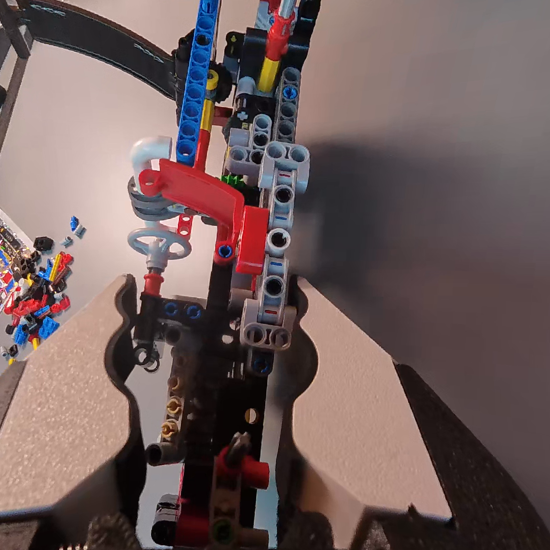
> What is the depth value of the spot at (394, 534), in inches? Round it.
Maybe 2 in.
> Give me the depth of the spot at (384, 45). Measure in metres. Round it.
0.25 m from the camera.
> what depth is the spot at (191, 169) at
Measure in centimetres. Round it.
Around 14 cm.
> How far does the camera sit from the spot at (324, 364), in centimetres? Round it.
9 cm, roughly.
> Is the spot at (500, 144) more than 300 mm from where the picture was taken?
nope
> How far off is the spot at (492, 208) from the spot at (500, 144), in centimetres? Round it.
Around 3 cm.
